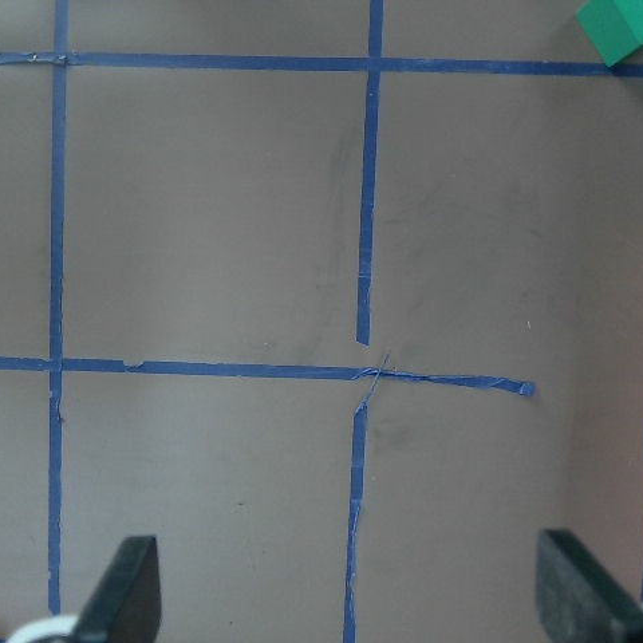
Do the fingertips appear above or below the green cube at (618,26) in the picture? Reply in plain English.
The fingertips appear below the green cube at (618,26) in the picture.
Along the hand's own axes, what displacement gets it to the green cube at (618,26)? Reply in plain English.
20.8 cm right, 23.5 cm up and 29.8 cm forward to reach the green cube at (618,26).
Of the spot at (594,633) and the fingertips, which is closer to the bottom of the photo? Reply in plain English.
The spot at (594,633) is nearer the bottom of the photo than the fingertips.
